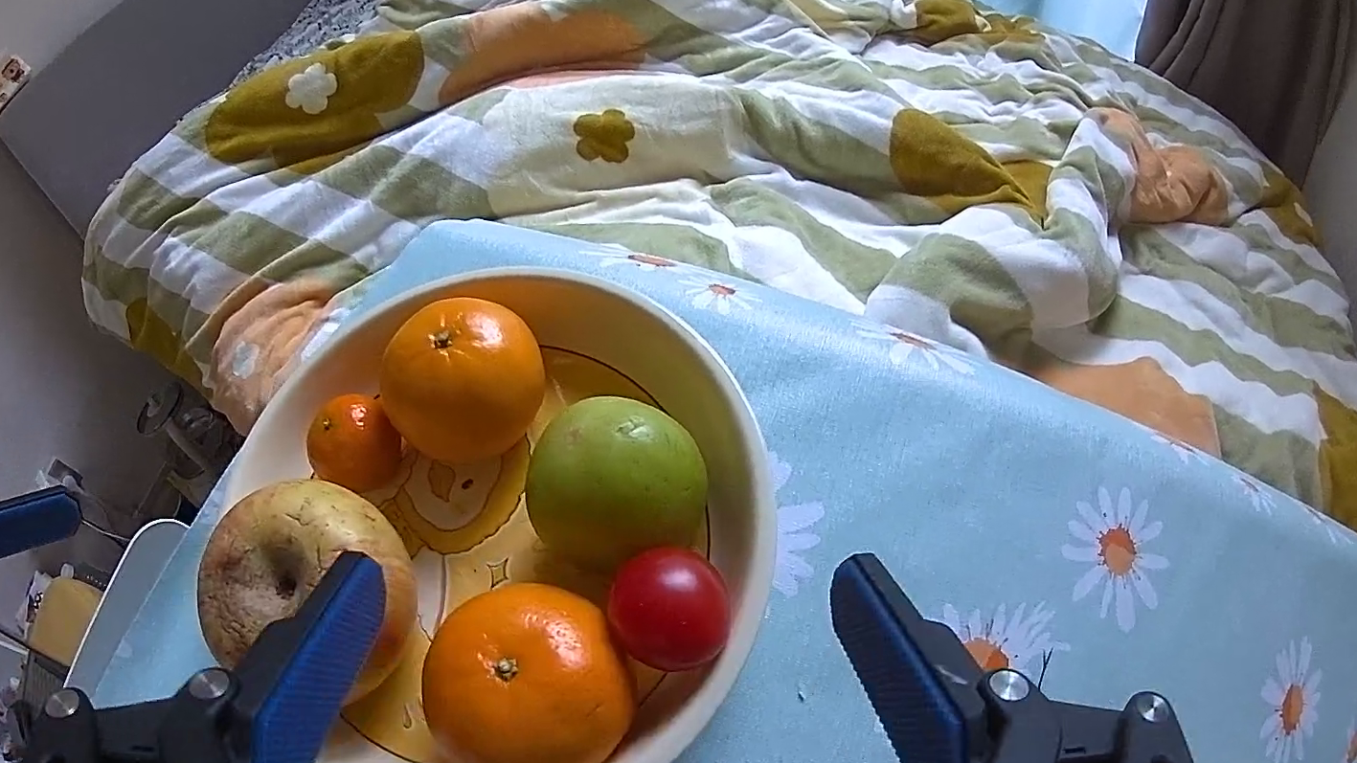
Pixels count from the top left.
**Question:** If the wrist camera were rolled a full turn about its viewing axis before the shot, which side of the wrinkled apple would the red fruit at (669, 610) appear on, left or right?
**Answer:** right

**Question:** In image coordinates where x increases rightward, what sign, negative or positive, does the horizontal displacement from the wrinkled apple to the red fruit at (669, 610) have?
**Answer:** positive

